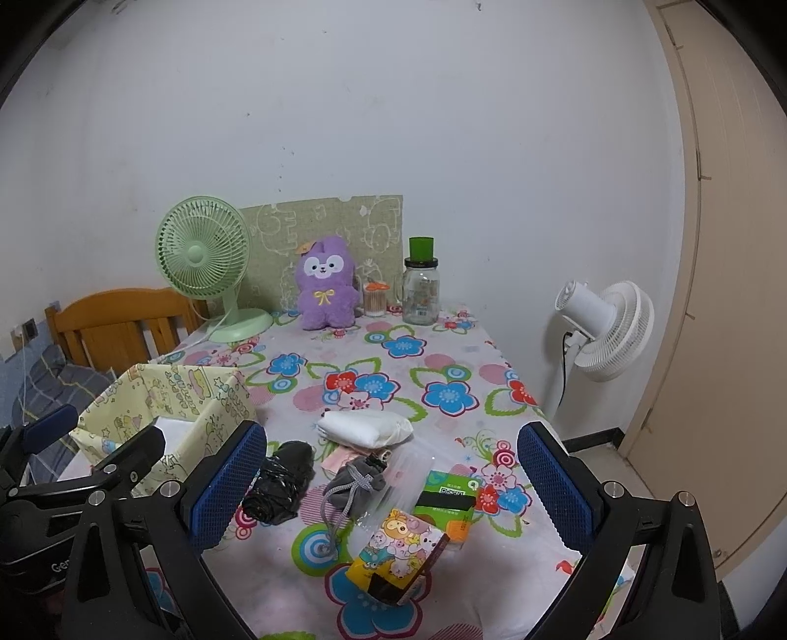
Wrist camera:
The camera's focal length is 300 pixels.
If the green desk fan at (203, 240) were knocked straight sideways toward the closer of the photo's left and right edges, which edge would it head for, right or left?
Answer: left
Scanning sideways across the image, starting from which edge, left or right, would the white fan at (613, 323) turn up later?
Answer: left
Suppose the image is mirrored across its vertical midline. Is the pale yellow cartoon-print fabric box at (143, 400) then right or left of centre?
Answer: right
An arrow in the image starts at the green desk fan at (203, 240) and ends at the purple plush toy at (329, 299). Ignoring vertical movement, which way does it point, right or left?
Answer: right
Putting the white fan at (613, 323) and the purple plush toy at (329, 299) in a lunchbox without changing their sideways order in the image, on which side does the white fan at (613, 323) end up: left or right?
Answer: right
